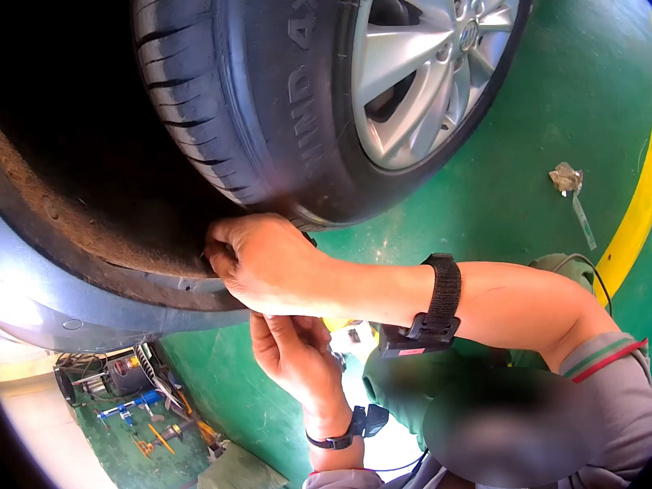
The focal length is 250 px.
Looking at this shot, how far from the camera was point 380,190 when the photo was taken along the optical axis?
33.0cm

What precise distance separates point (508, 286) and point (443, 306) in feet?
0.177

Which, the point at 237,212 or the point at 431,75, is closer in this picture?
the point at 237,212

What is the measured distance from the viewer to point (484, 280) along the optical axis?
0.155m

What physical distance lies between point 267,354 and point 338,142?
0.671 feet

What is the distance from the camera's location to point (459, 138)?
0.438m

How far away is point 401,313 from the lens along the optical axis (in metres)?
0.166

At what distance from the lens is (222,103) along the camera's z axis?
10.3 cm

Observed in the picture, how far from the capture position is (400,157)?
13.57 inches

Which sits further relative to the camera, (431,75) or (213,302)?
(431,75)

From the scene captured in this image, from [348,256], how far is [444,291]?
57.1cm

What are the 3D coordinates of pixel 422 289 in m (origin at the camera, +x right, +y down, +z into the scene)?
(0.065, 0.032, 0.160)

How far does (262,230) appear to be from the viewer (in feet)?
0.612

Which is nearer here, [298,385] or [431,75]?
[298,385]

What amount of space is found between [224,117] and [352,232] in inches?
23.48

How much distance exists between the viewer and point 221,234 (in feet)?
0.669

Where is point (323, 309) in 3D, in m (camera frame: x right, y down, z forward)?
(-0.002, 0.044, 0.167)

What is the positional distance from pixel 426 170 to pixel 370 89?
293 millimetres

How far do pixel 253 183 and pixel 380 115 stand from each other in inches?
8.22

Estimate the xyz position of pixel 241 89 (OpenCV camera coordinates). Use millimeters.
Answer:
(-42, -74, 99)

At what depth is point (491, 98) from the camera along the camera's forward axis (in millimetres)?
400
